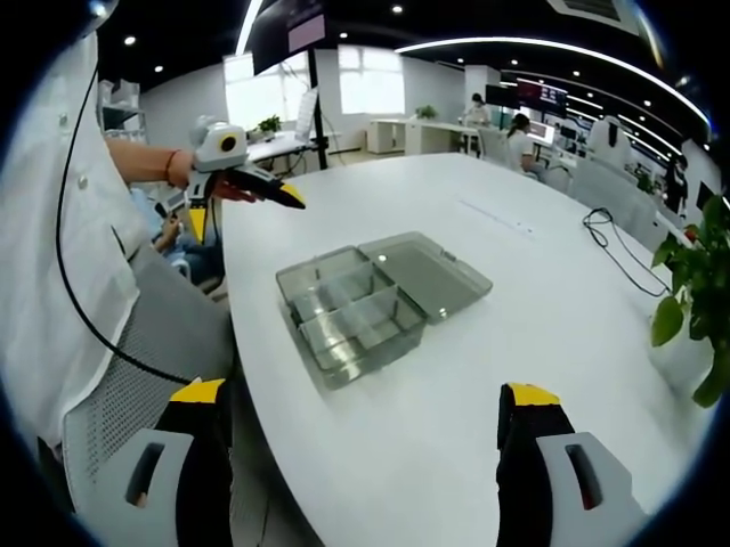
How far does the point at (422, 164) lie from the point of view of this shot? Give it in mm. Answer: 891
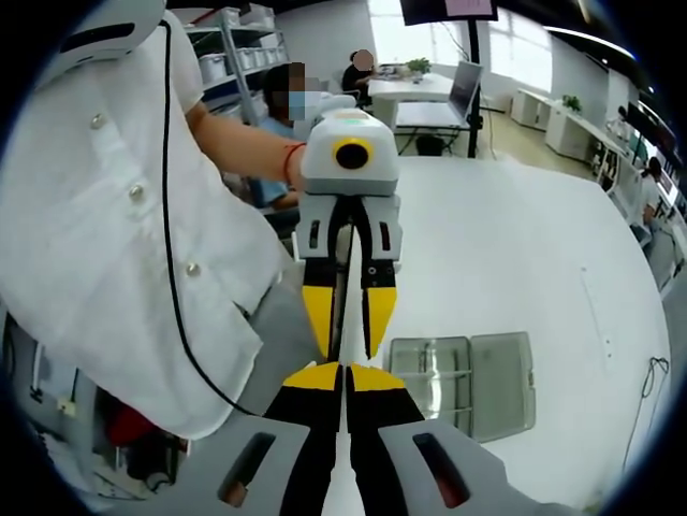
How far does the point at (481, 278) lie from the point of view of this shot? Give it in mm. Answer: 378
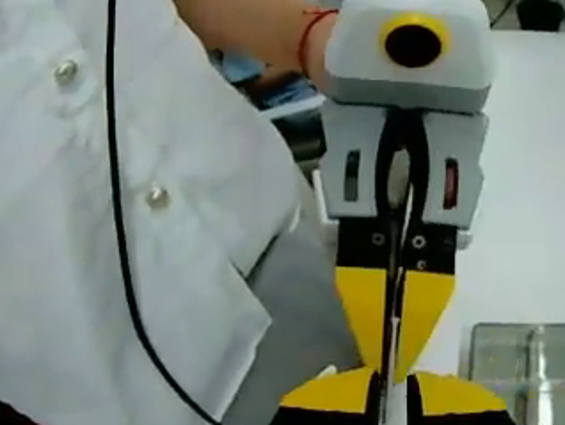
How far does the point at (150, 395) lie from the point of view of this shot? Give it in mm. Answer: 196
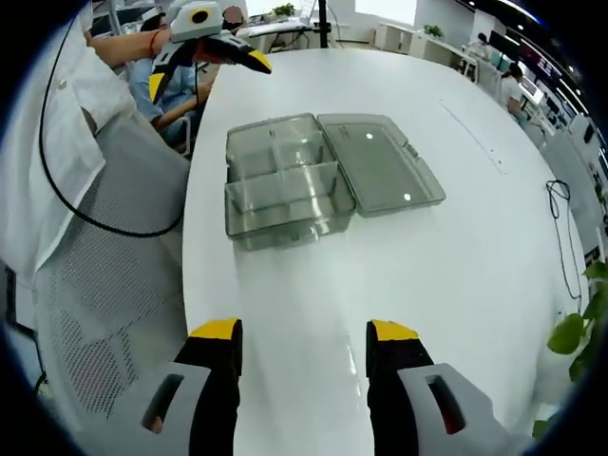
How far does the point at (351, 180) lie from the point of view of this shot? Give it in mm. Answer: 204
